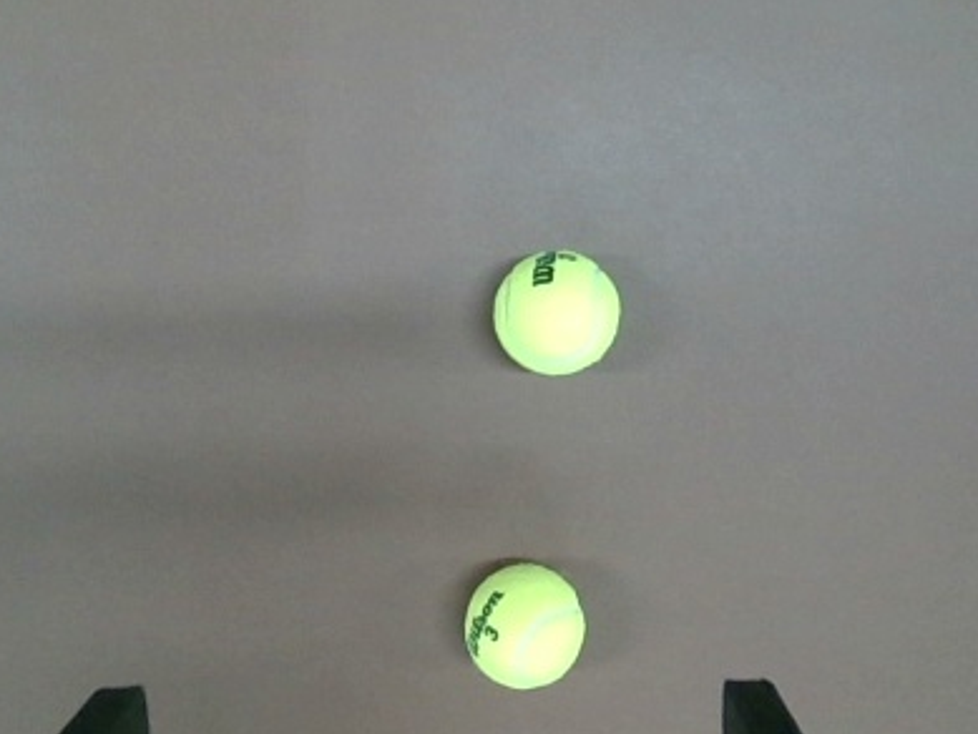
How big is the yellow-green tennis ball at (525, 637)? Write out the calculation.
Actual size ≈ 6.6 cm
Endpoints: (525, 564), (525, 687)
Size in the image = 687 - 564 = 123 px
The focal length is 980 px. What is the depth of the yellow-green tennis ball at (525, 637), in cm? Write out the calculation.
Depth = focal length · actual size / size in the image = 980 · 6.6 / 123 = 52.6 cm
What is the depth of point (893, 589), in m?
0.586
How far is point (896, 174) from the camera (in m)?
0.554
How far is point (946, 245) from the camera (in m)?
0.559
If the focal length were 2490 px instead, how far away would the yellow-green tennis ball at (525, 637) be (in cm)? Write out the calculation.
Depth = focal length · actual size / size in the image = 2490 · 6.6 / 123 = 133.6 cm
